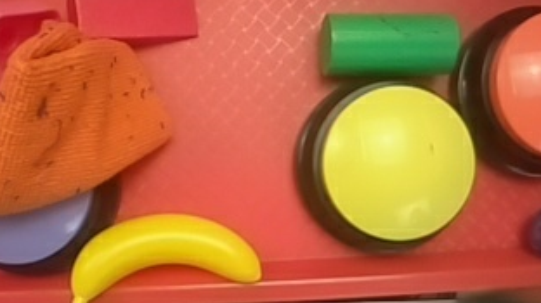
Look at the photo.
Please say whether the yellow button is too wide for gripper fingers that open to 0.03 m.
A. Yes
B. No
A.
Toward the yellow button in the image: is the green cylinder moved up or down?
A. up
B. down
B.
